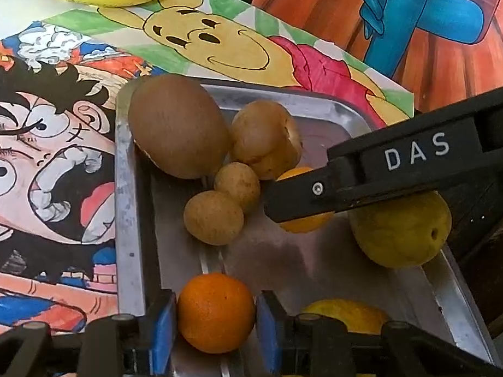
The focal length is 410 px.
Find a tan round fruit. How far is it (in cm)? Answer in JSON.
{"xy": [211, 216], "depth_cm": 19.7}
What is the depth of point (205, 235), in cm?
19.8
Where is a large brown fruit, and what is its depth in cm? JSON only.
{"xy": [178, 125], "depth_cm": 20.9}
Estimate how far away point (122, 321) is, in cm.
10.6
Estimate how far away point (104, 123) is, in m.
0.251
